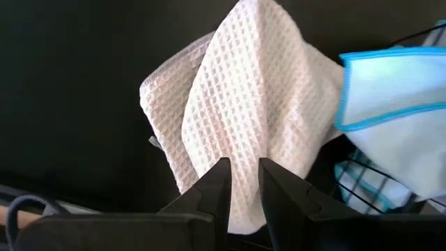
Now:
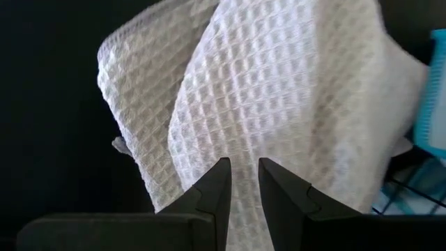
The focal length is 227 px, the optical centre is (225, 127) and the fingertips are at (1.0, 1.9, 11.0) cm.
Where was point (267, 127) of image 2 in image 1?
[238, 122]
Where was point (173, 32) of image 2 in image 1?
[180, 72]
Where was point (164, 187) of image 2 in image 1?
[181, 166]
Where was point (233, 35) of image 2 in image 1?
[214, 71]
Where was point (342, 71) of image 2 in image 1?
[286, 84]
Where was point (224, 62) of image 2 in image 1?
[210, 86]
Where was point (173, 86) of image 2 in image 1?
[183, 102]
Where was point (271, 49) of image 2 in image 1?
[236, 77]
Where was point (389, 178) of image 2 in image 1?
[343, 157]
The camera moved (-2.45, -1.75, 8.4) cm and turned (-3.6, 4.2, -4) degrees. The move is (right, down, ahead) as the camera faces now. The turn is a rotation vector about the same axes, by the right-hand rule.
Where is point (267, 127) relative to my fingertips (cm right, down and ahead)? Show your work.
Same point in image 1: (238, 122)
Lens distortion: small
Corrected for the turn = (238, 122) rotated by (3.6, -4.2, 4) degrees = (222, 108)
Parallax in x = 222 − 267 = -45 px
Pixels from centre = 222 − 225 = -3 px
Depth = (focal length × move right − pixels from centre × move ahead) ÷ parallax = (227 × (-2.45) − (-3) × 8.4) ÷ (-45) = (-556.15 − (-25.2)) ÷ (-45) = -530.95 ÷ (-45) = 11.8 cm
Right of the camera = (x − centre x) × depth ÷ focal length = (267 − 225) × 11.8 ÷ 227 = 2.2 cm
Down from the camera = (y − centre y) × depth ÷ focal length = (127 − 127) × 11.8 ÷ 227 = 0.0 cm
From the fingertips = (right, down, depth) − fingertips = (2.2, 0.0, 11.8) − (1.0, 1.9, 11.0) = (1.2, -1.9, 0.8) cm
Would the fingertips close on that exact spot? maybe
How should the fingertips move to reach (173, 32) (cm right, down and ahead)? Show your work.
Same point in image 1: (180, 72)
Lens distortion: small
Corrected for the turn = (180, 72) rotated by (3.6, -4.2, 4) degrees = (166, 52)
Parallax in y = 52 − 32 = 20 px
Pixels from centre = 52 − 127 = -75 px
Depth = (focal length × move down − pixels from centre × move ahead) ÷ parallax = (227 × (-1.75) − (-75) × 8.4) ÷ 20 = (-397.25 − (-630)) ÷ 20 = 232.75 ÷ 20 = 11.6 cm
Right of the camera = (x − centre x) × depth ÷ focal length = (173 − 225) × 11.6 ÷ 227 = -2.7 cm
Down from the camera = (y − centre y) × depth ÷ focal length = (32 − 127) × 11.6 ÷ 227 = -4.9 cm
From the fingertips = (right, down, depth) − fingertips = (-2.7, -4.9, 11.6) − (1.0, 1.9, 11.0) = (-3.7, -6.8, 0.6) cm
Would the fingertips close on that exact spot? no
